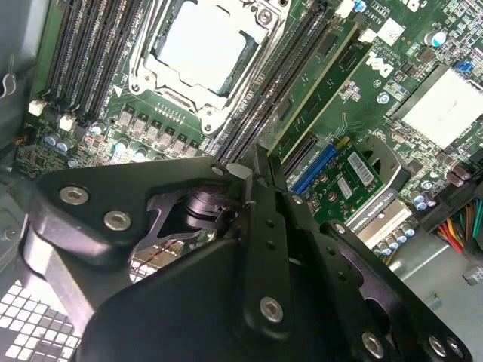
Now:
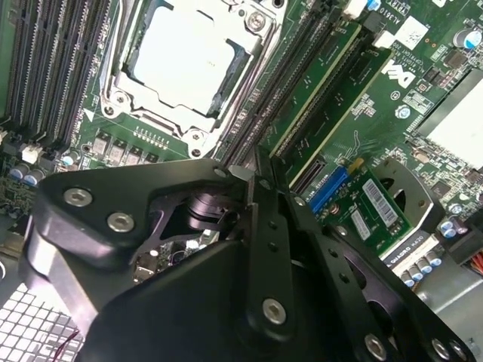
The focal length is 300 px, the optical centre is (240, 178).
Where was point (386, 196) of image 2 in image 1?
[366, 163]
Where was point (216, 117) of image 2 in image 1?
[227, 96]
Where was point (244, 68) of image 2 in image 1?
[252, 55]
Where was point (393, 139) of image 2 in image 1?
[375, 121]
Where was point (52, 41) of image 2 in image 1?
[92, 26]
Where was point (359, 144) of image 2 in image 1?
[346, 125]
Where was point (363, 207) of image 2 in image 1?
[347, 174]
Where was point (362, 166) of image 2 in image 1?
[348, 142]
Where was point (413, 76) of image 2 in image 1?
[392, 68]
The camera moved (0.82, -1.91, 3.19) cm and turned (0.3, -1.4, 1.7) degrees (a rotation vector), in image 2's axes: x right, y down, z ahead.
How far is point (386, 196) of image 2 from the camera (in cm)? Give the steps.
Match in image 1: (366, 163)
Lens distortion: small
Corrected for the turn = (366, 163) rotated by (-0.3, 1.4, -1.7) degrees = (374, 161)
Shift in y = 161 - 196 = -35 px
Pixels from centre = 161 - 178 = -17 px
Depth = (focal length * move down - pixels from centre * move ahead) / shift = (300 * (-1.91) - (-17) * 3.19) / (-35) = (-573 - (-54.23)) / (-35) = -518.77 / (-35) = 14.8 cm
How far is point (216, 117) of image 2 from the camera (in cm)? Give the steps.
Match in image 1: (227, 96)
Lens distortion: small
Corrected for the turn = (227, 96) rotated by (-0.3, 1.4, -1.7) degrees = (232, 98)
Shift in y = 98 - 117 = -19 px
Pixels from centre = 98 - 178 = -80 px
Depth = (focal length * move down - pixels from centre * move ahead) / shift = (300 * (-1.91) - (-80) * 3.19) / (-19) = (-573 - (-255.2)) / (-19) = -317.8 / (-19) = 16.7 cm
